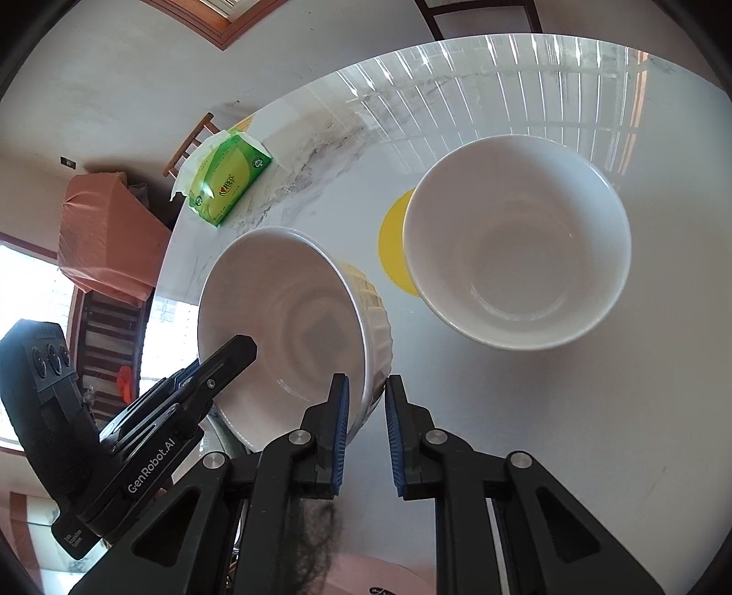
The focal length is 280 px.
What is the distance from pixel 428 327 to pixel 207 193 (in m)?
0.352

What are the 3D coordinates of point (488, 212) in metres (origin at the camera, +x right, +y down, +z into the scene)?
(0.075, -0.060, 0.153)

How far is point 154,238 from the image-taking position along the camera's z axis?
1648mm

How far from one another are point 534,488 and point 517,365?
113 millimetres

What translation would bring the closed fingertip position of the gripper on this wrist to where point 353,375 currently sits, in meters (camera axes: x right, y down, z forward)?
(-0.008, 0.000, 0.026)

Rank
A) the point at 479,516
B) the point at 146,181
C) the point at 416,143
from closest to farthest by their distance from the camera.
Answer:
the point at 479,516, the point at 416,143, the point at 146,181

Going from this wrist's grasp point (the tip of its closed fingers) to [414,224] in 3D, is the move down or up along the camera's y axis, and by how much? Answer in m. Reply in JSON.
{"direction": "up", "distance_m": 0.081}

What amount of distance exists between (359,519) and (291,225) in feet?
0.940

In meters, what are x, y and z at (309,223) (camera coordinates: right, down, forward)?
(-0.055, -0.088, 0.270)

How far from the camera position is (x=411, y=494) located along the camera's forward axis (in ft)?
0.209

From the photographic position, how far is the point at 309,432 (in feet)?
0.262

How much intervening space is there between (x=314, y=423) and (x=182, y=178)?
0.422m

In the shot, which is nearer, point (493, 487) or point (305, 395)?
point (493, 487)

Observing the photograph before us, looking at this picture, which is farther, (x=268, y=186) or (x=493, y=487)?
(x=268, y=186)

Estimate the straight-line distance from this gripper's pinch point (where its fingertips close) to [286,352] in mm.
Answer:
65

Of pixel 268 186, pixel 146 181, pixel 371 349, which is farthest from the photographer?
pixel 146 181

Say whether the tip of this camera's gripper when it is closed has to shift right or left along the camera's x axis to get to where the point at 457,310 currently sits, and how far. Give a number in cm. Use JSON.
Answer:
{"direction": "right", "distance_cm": 4.4}

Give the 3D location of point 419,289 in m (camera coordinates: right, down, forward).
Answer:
(0.025, -0.010, 0.128)

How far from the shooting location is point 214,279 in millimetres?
139

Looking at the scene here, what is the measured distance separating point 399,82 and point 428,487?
37.9 centimetres

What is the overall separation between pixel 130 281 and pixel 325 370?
2.290 meters

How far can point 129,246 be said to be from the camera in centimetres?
147.7

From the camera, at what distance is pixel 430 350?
0.599 feet

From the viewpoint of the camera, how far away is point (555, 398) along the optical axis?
13.5cm

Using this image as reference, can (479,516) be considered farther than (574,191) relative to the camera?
No

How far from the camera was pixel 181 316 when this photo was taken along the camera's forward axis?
0.391m

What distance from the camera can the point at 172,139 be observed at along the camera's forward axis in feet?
3.709
